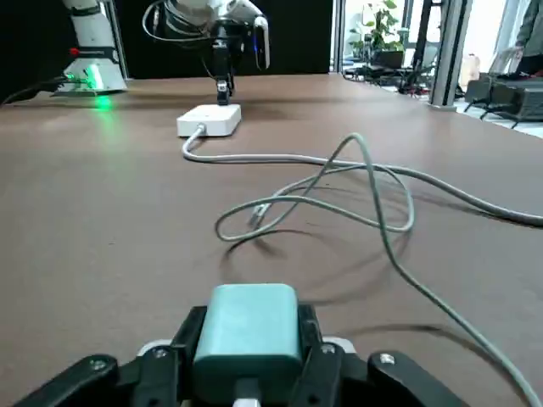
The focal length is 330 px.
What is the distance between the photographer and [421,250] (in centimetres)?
22.8

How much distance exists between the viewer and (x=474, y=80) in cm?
79.9

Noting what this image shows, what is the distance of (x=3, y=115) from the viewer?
762mm

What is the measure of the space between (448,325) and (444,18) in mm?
723

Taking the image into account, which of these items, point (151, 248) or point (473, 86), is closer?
point (151, 248)

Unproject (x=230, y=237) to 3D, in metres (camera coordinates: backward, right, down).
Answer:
(-0.239, -0.031, 0.024)

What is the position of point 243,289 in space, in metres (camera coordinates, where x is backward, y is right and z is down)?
(-0.150, -0.013, 0.039)

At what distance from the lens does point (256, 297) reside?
146mm

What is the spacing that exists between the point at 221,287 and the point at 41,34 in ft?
4.58

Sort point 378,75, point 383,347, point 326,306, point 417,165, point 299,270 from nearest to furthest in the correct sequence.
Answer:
point 383,347
point 326,306
point 299,270
point 417,165
point 378,75

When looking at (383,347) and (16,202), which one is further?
(16,202)

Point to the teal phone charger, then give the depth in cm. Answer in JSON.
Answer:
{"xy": [248, 326], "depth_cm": 13.1}

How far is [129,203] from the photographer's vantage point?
1.009 ft

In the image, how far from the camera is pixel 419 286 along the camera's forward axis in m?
0.19

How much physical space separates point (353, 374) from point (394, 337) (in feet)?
0.23

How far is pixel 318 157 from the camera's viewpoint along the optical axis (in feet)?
1.39

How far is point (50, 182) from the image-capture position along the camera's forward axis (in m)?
0.36

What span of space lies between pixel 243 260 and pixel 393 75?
131.0 cm
